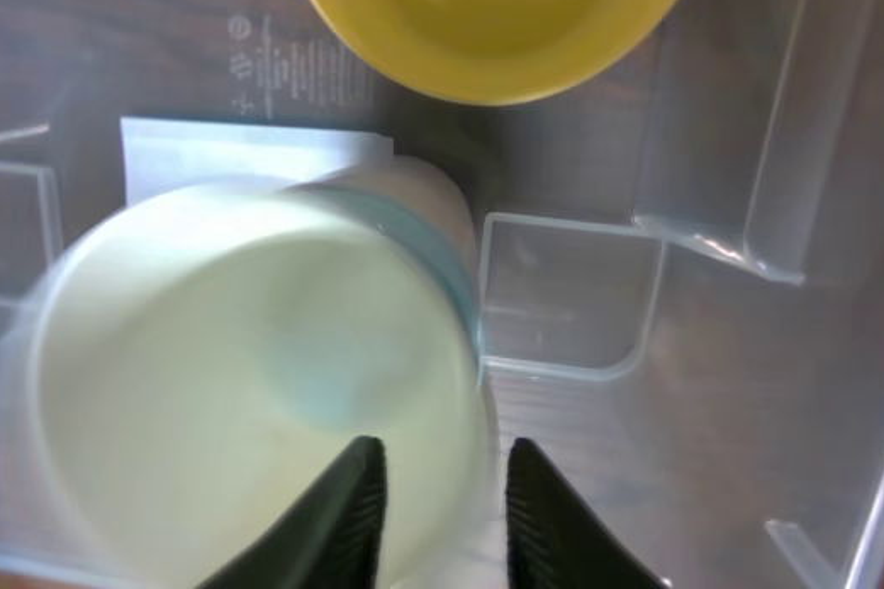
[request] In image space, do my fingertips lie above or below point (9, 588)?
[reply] The fingertips appear above point (9, 588) in the image.
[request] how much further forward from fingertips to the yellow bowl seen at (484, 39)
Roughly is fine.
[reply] Around 15 centimetres to go.
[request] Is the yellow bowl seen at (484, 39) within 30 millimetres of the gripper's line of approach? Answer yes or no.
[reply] no
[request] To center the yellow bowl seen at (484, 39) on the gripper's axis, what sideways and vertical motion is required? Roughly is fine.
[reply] Move the gripper 2 centimetres right and 7 centimetres up.
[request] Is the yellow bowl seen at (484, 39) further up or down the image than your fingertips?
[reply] In the image, the yellow bowl seen at (484, 39) appears further up.
